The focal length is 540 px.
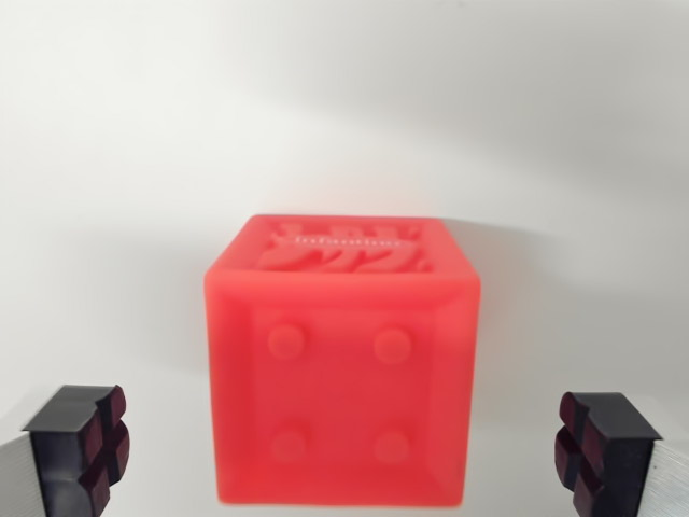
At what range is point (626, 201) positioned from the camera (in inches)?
6.03

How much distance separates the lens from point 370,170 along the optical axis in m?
0.151

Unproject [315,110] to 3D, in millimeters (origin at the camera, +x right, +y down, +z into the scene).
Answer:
(-10, -40, 146)

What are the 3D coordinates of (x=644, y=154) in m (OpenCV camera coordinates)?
(0.079, -0.029, 0.149)

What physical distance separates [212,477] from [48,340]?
6.7cm

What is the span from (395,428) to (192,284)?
7.8 cm

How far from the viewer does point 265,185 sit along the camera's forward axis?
0.152 metres

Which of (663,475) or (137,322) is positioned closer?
(663,475)

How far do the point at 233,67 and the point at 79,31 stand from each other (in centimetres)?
4.0

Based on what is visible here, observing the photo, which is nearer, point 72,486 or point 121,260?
point 72,486

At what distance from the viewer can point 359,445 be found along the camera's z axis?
11.6 cm

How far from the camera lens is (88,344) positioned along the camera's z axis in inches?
6.56

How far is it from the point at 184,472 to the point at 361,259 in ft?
0.357

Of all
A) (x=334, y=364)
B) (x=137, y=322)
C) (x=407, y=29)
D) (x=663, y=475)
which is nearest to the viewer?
(x=663, y=475)

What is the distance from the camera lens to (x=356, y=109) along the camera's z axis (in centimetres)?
14.6

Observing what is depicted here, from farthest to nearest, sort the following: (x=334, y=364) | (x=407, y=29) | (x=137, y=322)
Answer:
1. (x=137, y=322)
2. (x=407, y=29)
3. (x=334, y=364)

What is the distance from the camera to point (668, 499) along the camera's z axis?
0.088m

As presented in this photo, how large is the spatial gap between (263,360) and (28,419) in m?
0.041

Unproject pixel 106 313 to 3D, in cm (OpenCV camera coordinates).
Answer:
(-7.4, 1.6, 16.4)

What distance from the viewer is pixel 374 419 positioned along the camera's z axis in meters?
0.115

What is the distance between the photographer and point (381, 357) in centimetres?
11.0

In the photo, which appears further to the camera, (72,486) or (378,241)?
(378,241)
